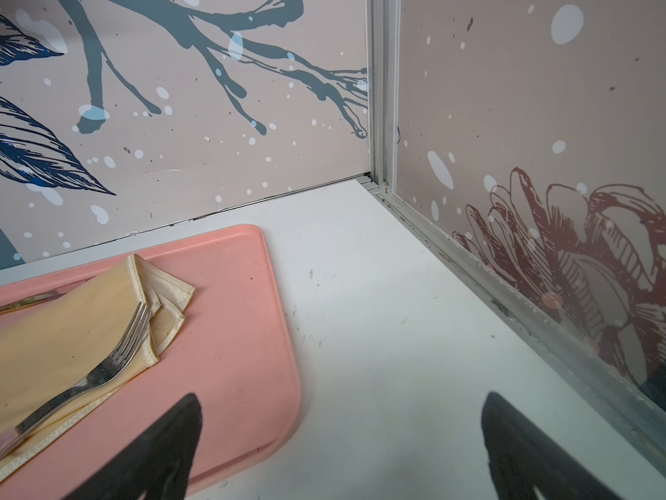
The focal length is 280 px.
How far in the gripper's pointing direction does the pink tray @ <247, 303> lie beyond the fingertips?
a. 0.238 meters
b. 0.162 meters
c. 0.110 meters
b

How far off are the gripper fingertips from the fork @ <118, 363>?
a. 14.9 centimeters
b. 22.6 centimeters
b

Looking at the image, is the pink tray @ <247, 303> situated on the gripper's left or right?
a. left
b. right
a

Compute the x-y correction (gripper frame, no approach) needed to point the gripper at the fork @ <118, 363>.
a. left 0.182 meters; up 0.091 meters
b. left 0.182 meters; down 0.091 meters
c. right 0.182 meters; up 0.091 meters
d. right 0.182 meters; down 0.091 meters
b

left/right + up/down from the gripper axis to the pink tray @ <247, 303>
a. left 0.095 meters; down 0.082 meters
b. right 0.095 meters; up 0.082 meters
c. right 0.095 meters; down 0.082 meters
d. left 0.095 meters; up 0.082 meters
a

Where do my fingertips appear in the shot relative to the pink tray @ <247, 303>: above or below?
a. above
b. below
b

